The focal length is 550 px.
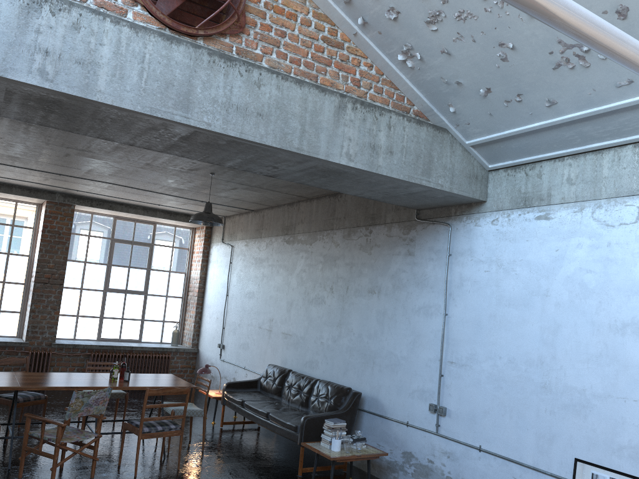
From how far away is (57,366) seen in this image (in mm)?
11308

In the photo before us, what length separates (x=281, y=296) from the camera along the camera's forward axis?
9.84 meters

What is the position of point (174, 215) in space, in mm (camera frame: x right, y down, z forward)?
(-3322, -550, 12669)

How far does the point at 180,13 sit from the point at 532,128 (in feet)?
11.1

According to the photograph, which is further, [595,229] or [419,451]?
[419,451]

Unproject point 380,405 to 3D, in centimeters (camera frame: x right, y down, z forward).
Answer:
(80, 216, 719)

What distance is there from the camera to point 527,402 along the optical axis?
538 centimetres

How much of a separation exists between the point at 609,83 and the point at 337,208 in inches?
188

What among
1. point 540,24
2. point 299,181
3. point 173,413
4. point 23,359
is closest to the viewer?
point 540,24

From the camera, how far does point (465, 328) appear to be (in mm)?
6174

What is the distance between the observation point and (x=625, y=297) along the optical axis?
186 inches

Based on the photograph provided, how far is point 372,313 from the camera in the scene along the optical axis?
760 centimetres

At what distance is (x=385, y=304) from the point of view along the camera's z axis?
7.40 meters

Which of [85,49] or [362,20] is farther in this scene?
[362,20]

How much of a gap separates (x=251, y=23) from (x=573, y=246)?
11.7ft

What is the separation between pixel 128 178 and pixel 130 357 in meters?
4.52

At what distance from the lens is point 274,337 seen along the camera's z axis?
9.86 m

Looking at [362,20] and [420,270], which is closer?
[362,20]

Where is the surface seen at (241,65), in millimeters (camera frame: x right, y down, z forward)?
(-650, -1458, 4627)

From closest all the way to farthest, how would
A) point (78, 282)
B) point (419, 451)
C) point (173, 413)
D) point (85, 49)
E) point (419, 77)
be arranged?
point (85, 49) → point (419, 77) → point (419, 451) → point (173, 413) → point (78, 282)

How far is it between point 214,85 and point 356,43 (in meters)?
1.64

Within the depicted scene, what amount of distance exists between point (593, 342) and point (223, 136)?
12.1ft

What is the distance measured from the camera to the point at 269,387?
8857 millimetres
